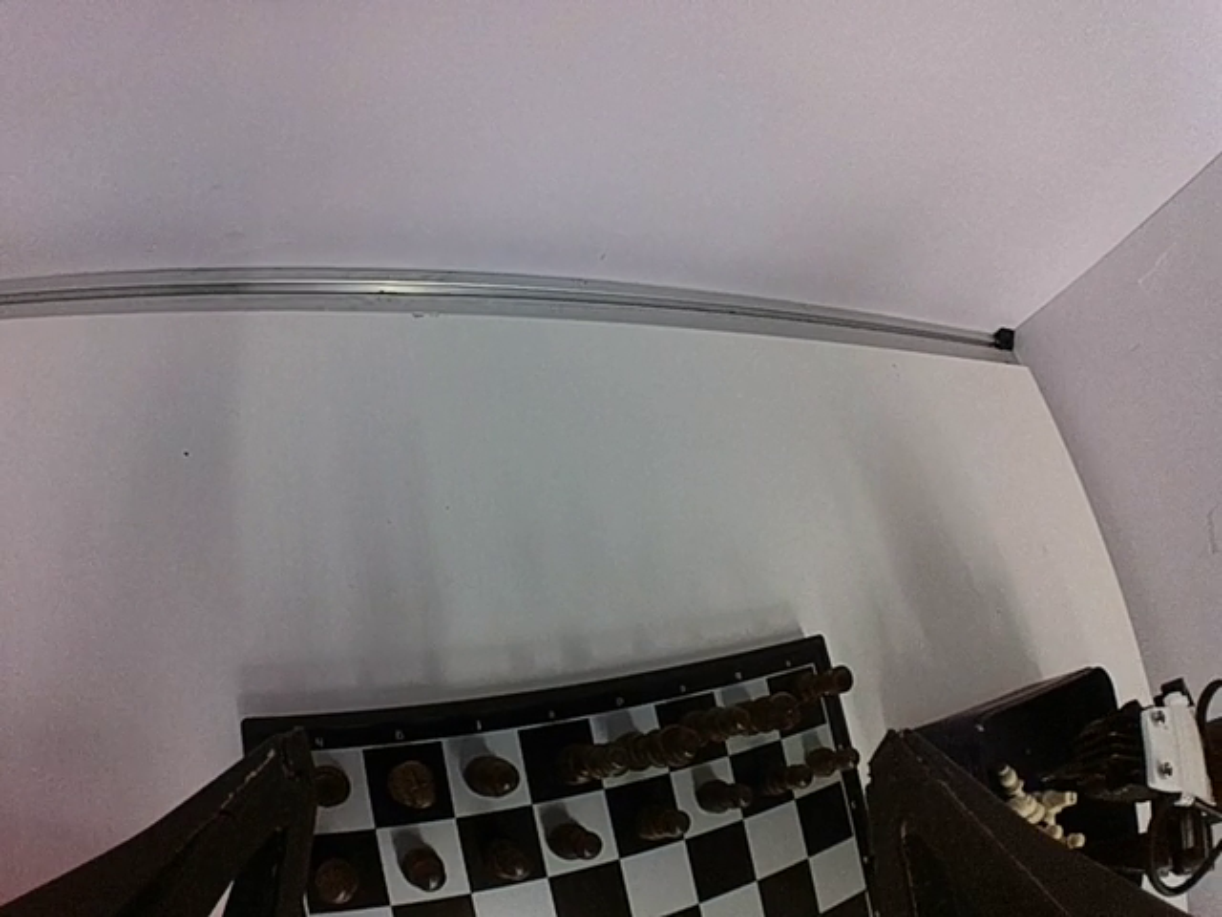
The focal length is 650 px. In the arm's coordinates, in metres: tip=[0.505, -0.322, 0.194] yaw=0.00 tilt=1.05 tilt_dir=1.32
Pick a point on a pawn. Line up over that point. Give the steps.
Pawn: pixel (569, 841)
Where the gripper would land: (438, 790)
Offset right in the image ≈ 0.055 m
Offset up in the image ≈ -0.017 m
Image right, in the arm's axes = (cos(yaw), sin(yaw)) = (cos(0.00), sin(0.00)) = (1.000, 0.000)
Image up, in the arm's axes = (-sin(yaw), cos(yaw)) = (0.000, 1.000)
Move = offset right × image right + offset up × image up = 0.055 × (1.000, 0.000) + (-0.017) × (0.000, 1.000) = (0.055, -0.017) m
Target = tip + move = (0.505, -0.322) + (0.055, -0.017) = (0.560, -0.339) m
Distance to move = √(0.055² + (-0.017)²) = 0.058 m
Lined up before the move (within 0.02 m)? 0.058 ≥ 0.02, so no
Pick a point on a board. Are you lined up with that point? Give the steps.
Board: pixel (787, 854)
Where the gripper would land: (438, 790)
Offset right in the image ≈ 0.169 m
Offset up in the image ≈ -0.032 m
Image right, in the arm's axes = (cos(yaw), sin(yaw)) = (cos(0.00), sin(0.00)) = (1.000, 0.000)
Image up, in the arm's axes = (-sin(yaw), cos(yaw)) = (0.000, 1.000)
Move = offset right × image right + offset up × image up = 0.169 × (1.000, 0.000) + (-0.032) × (0.000, 1.000) = (0.169, -0.032) m
Target = tip + move = (0.505, -0.322) + (0.169, -0.032) = (0.674, -0.354) m
Distance to move = √(0.169² + (-0.032)²) = 0.172 m
Lined up (within 0.02 m)? 0.172 ≥ 0.02, so no
